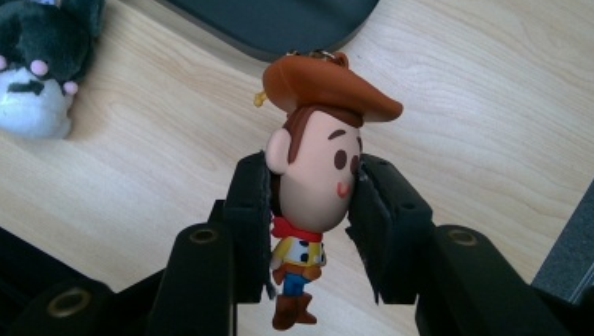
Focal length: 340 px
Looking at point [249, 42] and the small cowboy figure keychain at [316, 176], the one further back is point [249, 42].
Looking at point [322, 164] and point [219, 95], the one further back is point [219, 95].
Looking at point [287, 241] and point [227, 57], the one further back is point [227, 57].
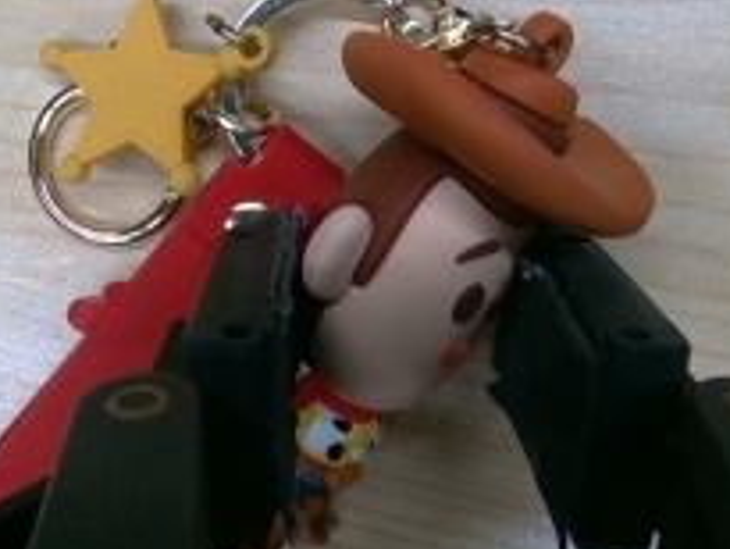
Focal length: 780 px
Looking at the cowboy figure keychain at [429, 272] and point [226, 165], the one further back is point [226, 165].
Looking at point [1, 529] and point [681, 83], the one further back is point [681, 83].
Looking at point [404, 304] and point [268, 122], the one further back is point [268, 122].
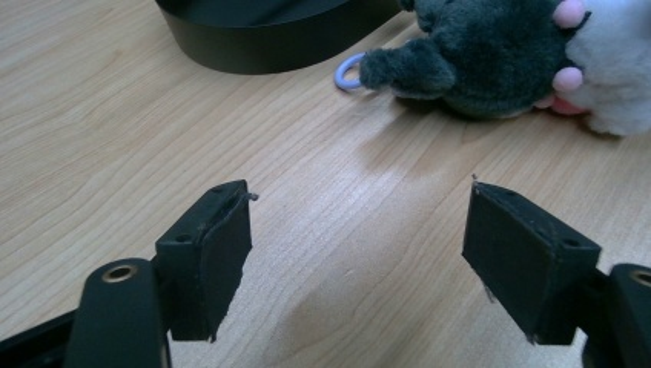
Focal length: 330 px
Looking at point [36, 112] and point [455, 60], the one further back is point [36, 112].
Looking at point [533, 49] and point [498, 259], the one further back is point [533, 49].
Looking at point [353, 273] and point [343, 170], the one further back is point [343, 170].
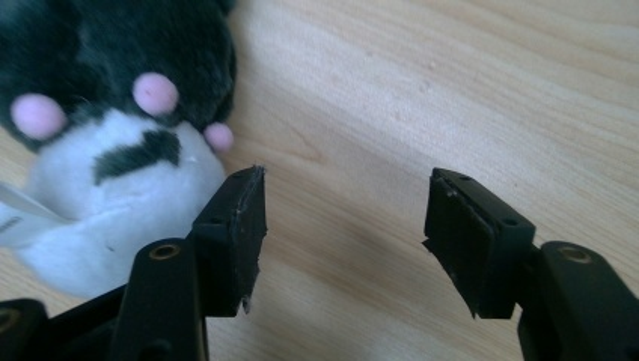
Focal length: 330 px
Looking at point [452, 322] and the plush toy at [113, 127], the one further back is point [452, 322].
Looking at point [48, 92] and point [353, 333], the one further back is point [353, 333].
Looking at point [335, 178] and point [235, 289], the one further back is point [335, 178].
